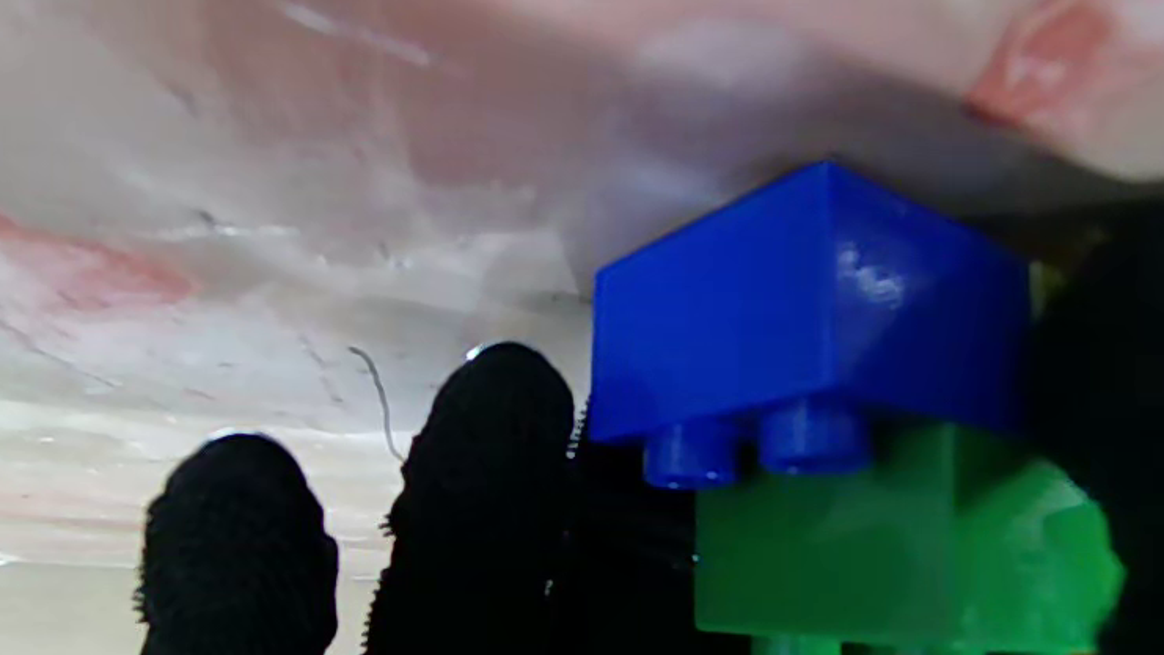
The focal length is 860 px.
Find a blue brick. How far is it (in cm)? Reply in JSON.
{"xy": [820, 316], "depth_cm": 6.7}
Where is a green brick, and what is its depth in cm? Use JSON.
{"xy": [933, 559], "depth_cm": 7.3}
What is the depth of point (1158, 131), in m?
0.071
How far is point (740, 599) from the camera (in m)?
0.086
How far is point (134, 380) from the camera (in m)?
0.136
